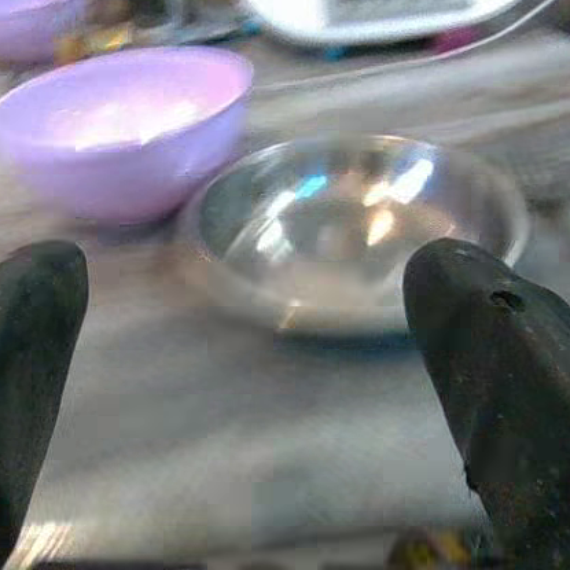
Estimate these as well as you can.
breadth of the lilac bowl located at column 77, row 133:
11.2 cm.
